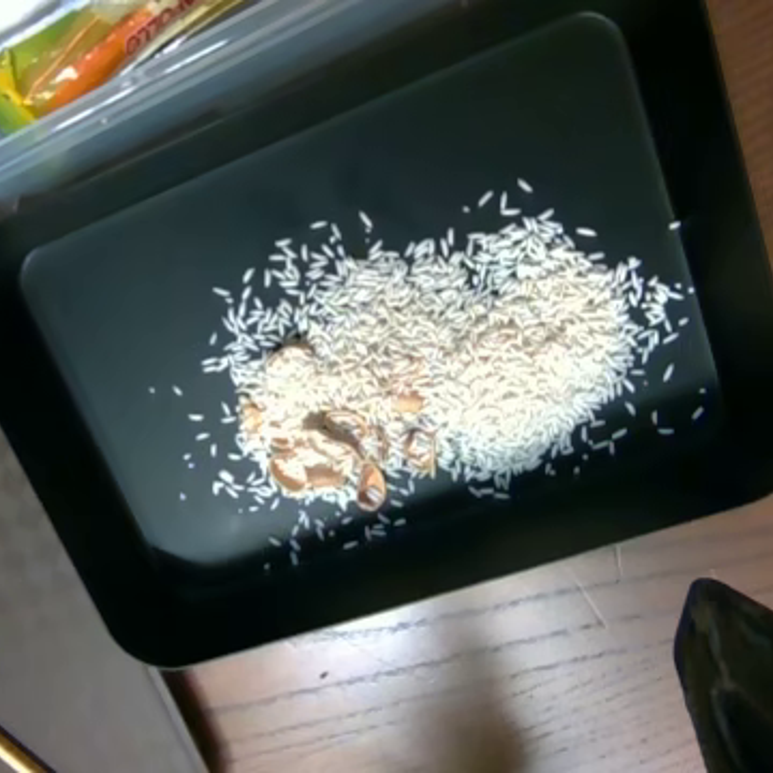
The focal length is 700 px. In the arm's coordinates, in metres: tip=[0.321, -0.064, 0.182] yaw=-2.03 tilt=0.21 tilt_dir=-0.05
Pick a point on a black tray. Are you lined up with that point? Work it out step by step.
Black tray: pixel (552, 93)
Going straight down, the gripper lands at: (367, 362)
Gap right in the image ≈ 0.063 m
Gap up in the image ≈ 0.099 m
Image right, in the arm's axes = (cos(yaw), sin(yaw)) = (cos(-2.03), sin(-2.03)) = (-0.443, -0.896)
Image up, in the arm's axes = (-sin(yaw), cos(yaw)) = (0.896, -0.443)
Move = gap right × image right + gap up × image up = 0.063 × (-0.443, -0.896) + 0.099 × (0.896, -0.443) = (0.061, -0.100) m
Goal = tip + move = (0.321, -0.064) + (0.061, -0.100) = (0.382, -0.164) m
Distance to move = √(0.061² + (-0.100)²) = 0.117 m
Lined up (within 0.02 m)? 0.117 ≥ 0.02, so no
